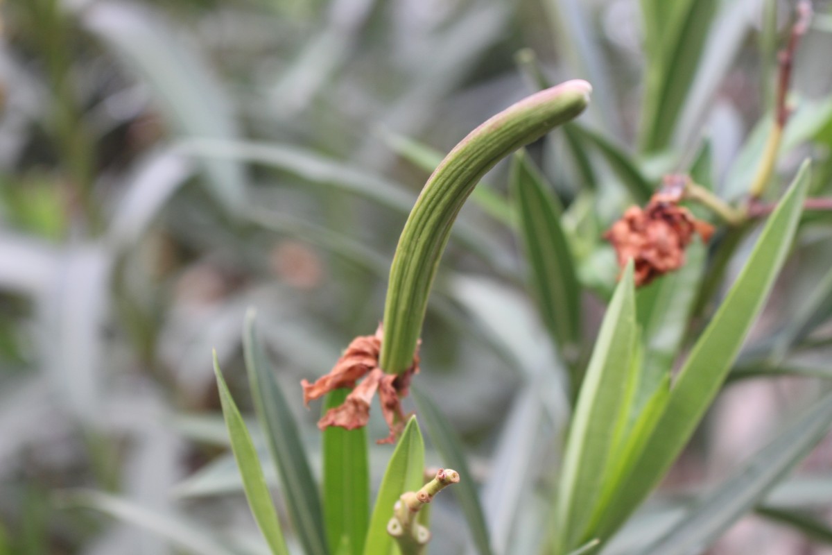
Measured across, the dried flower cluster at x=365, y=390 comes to 2.9 centimetres.
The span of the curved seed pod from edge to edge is 0.8 centimetres.
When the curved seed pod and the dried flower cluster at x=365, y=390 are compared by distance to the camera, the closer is the curved seed pod.
